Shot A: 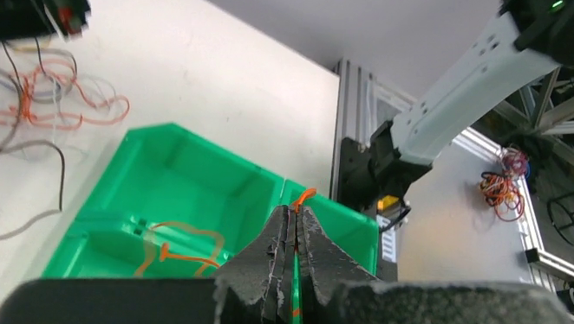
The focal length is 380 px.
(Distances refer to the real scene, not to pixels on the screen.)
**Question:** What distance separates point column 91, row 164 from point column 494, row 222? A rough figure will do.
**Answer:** 76 centimeters

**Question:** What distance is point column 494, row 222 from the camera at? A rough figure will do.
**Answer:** 78 centimeters

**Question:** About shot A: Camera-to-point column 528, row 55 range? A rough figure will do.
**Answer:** 33 centimeters

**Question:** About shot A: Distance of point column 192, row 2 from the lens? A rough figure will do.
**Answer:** 62 centimeters

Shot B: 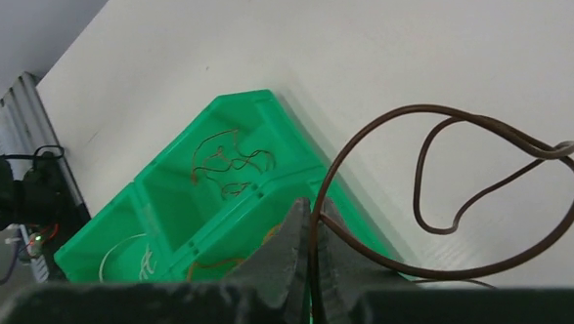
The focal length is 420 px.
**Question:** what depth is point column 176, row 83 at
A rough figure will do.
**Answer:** 61 centimeters

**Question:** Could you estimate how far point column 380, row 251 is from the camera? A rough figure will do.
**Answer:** 38 centimeters

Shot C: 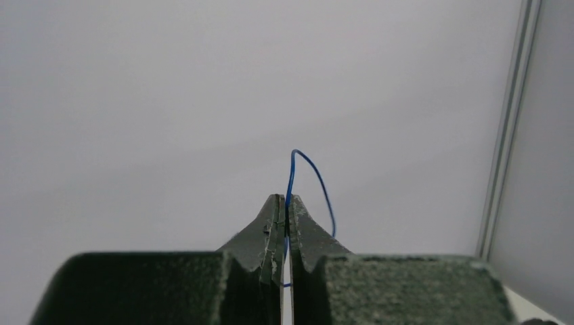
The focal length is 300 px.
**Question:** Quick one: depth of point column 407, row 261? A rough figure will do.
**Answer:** 3 centimeters

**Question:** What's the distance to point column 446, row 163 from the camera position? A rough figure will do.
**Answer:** 69 centimeters

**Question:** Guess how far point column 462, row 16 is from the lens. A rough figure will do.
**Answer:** 56 centimeters

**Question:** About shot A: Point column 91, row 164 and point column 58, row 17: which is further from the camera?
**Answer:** point column 91, row 164

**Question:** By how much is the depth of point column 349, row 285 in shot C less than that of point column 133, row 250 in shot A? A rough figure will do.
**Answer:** 32 centimeters

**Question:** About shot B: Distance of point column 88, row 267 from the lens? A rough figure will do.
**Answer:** 56 centimeters

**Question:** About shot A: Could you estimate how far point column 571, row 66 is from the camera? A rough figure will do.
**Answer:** 32 centimeters

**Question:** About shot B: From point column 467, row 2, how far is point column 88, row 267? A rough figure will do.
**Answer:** 55 centimeters

